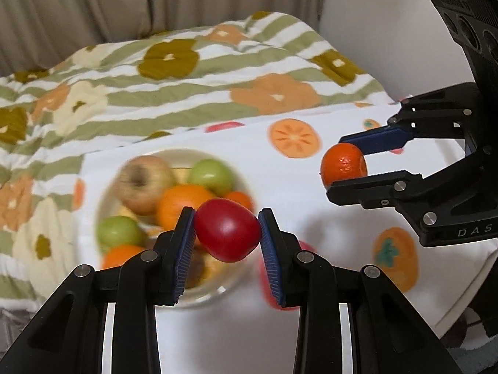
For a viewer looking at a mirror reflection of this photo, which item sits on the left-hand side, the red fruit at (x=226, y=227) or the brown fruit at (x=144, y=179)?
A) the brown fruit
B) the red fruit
B)

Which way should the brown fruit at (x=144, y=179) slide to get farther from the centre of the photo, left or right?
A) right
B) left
B)

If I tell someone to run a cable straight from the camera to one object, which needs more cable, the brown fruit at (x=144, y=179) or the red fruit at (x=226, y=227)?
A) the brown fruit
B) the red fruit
A)

